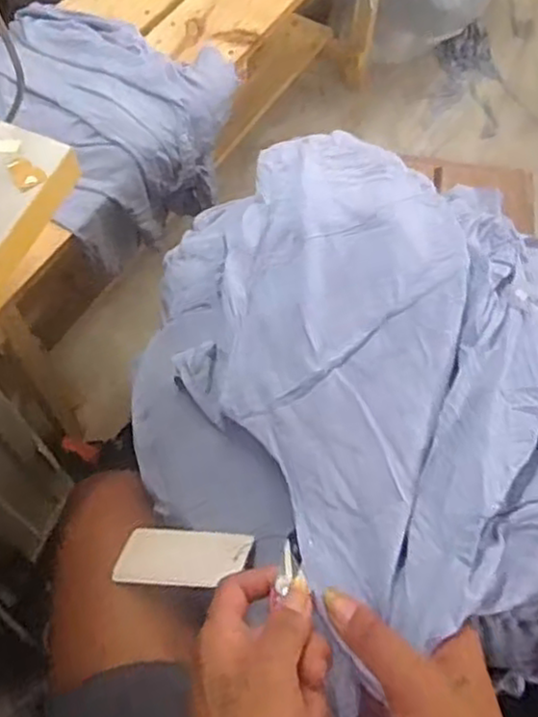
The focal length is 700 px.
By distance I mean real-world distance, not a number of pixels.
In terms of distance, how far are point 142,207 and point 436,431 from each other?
1.733 ft

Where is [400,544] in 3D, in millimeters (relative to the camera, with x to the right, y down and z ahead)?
(83, 114, 484)

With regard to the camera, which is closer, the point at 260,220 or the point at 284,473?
the point at 284,473

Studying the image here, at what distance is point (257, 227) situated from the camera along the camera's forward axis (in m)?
0.62

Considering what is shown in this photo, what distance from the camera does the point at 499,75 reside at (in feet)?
5.08

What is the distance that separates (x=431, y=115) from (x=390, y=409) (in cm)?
114.0

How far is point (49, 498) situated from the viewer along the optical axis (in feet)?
3.35

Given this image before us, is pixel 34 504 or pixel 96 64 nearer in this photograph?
pixel 96 64

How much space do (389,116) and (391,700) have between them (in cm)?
128.2

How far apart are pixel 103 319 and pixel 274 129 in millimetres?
559

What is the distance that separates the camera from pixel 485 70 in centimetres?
154.3

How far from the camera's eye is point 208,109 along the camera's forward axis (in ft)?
2.93

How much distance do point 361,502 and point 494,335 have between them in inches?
6.41

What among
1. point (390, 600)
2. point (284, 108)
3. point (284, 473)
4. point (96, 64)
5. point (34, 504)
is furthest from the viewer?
point (284, 108)

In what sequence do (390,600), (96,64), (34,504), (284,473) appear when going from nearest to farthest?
(390,600) → (284,473) → (96,64) → (34,504)

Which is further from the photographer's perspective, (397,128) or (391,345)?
(397,128)

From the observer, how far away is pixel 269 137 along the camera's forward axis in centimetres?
143.9

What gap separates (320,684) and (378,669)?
35 millimetres

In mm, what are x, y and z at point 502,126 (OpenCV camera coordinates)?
(503, -503, 1479)

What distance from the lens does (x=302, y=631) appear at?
0.45 meters

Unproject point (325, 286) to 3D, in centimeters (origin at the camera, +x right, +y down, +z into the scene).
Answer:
(4.6, -6.2, 57.9)

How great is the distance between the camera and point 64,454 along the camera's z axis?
3.611ft

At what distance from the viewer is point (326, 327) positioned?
0.57 m
